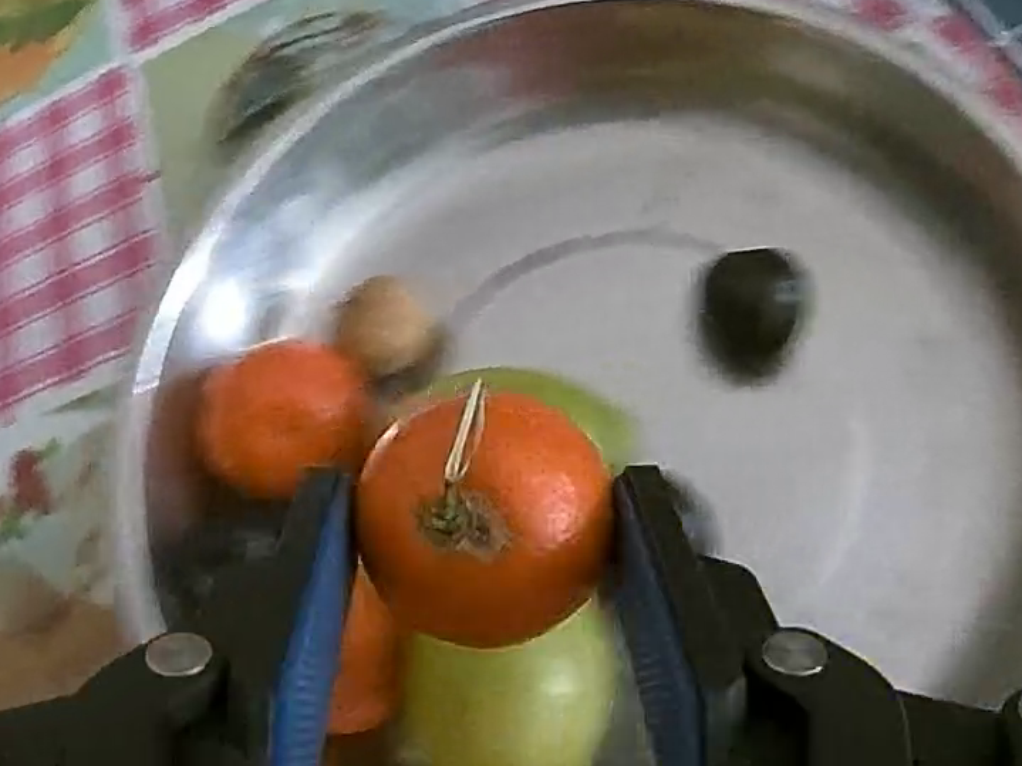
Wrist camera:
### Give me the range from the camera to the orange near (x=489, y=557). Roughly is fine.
10 centimeters

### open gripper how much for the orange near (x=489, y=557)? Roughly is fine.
3 centimeters

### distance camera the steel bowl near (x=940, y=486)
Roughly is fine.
17 centimeters

